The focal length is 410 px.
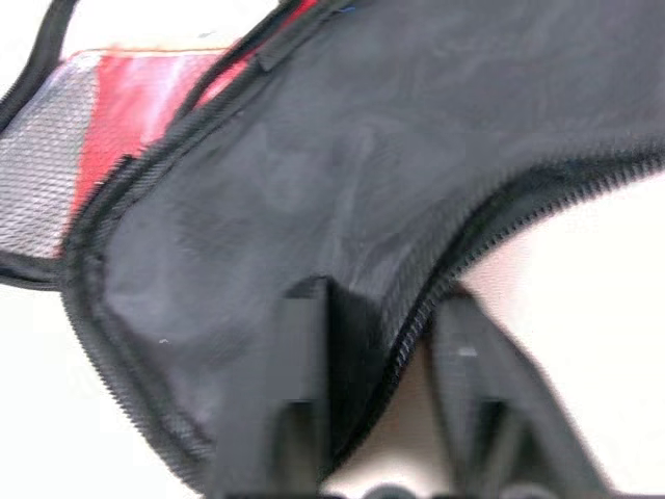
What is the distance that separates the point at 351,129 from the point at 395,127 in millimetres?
13

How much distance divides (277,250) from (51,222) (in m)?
0.089

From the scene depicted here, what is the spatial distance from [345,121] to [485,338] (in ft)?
0.271

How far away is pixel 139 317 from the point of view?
0.115 metres

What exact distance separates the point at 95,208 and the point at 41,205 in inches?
1.14

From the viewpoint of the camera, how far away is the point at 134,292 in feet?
0.391

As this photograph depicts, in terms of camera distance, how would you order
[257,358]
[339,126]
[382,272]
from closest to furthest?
1. [257,358]
2. [382,272]
3. [339,126]

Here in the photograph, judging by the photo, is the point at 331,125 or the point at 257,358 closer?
the point at 257,358

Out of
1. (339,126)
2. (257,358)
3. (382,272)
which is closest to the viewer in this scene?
(257,358)

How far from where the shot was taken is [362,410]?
0.250 ft

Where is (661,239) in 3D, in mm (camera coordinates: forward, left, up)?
(110, -91, 3)

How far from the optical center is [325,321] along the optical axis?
0.071 m

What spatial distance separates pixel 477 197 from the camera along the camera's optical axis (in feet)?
0.284

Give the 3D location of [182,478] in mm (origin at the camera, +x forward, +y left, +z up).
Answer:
(85, 30, -48)

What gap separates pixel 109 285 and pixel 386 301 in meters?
0.087

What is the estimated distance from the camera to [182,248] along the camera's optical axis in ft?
0.398

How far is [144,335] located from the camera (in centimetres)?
11.3

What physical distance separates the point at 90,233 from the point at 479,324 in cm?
12.1

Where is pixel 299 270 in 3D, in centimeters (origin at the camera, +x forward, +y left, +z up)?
(10.5, 0.7, -0.6)

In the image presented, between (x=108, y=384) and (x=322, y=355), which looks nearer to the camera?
(x=322, y=355)

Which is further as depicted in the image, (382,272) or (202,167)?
(202,167)

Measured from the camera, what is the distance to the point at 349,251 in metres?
0.102

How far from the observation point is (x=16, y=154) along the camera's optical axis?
0.512 ft
